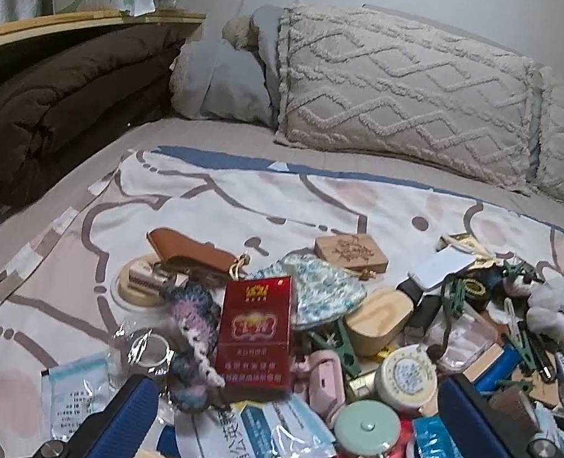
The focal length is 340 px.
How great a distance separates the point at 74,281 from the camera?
28.7 cm

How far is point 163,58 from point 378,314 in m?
0.761

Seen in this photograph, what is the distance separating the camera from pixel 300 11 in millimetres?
673

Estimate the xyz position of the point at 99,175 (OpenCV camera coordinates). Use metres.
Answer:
(-0.314, -0.103, 0.518)

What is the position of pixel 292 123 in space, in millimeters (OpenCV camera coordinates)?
(22, -240, 736)

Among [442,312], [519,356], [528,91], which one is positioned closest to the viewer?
[519,356]

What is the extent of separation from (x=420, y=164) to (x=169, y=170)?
1.846ft

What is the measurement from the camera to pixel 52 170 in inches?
18.18

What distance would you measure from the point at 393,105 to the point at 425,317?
555mm

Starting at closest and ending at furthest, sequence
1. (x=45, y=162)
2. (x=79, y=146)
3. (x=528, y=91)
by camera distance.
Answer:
(x=45, y=162), (x=79, y=146), (x=528, y=91)

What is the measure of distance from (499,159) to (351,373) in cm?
74.3

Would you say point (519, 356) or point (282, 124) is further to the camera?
point (282, 124)

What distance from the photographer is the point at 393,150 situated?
28.98 inches

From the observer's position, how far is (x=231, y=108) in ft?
2.642

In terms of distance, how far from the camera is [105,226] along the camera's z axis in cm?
36.6

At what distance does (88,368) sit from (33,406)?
0.061 m

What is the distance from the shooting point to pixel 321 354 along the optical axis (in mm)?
230

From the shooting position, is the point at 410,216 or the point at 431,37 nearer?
the point at 410,216

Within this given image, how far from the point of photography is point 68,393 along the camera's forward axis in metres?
0.176

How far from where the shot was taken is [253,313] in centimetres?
23.9

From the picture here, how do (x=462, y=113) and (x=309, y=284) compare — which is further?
(x=462, y=113)

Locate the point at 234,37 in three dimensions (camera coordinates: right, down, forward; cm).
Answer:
(-13.4, -53.5, 81.7)

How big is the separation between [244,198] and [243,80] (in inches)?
17.57
